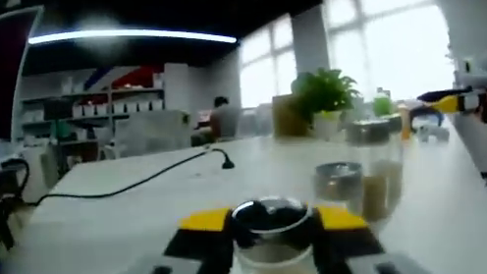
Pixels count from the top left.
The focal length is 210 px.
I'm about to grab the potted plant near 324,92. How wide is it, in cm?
31.0 cm
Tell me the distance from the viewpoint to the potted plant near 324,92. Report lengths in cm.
102.1 cm
